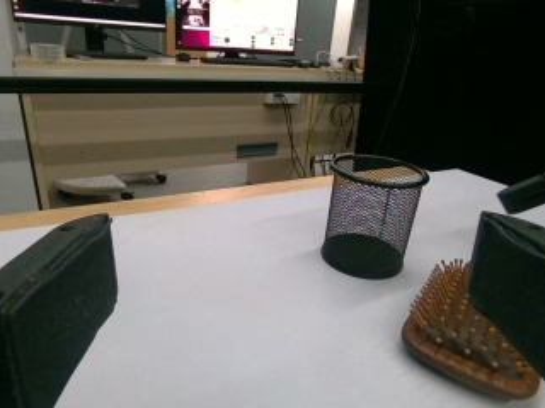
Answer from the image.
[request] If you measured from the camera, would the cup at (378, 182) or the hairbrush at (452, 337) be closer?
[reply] The hairbrush
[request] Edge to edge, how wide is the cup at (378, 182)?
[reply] 3.0 inches
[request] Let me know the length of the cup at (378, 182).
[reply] 5.0 inches
